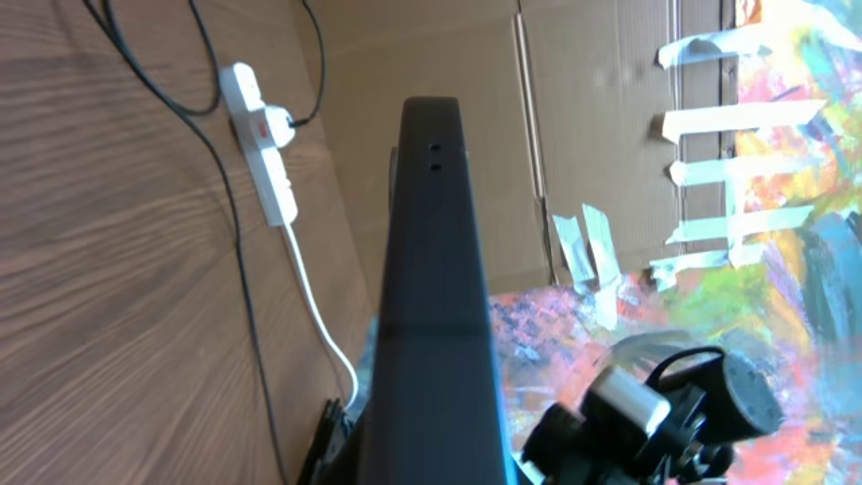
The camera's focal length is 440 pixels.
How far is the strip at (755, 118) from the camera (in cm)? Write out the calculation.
Actual size ≈ 32.5 cm
Opposite edges: (663, 128), (816, 112)
Apparent size = √((816 − 663)² + (128 − 112)²) = 154 px
Depth = focal length × actual size ÷ apparent size = 440 × 32.5 ÷ 154 = 92.9 cm
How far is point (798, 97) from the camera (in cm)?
90.9
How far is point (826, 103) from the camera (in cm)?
91.4
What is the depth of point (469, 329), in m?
0.064
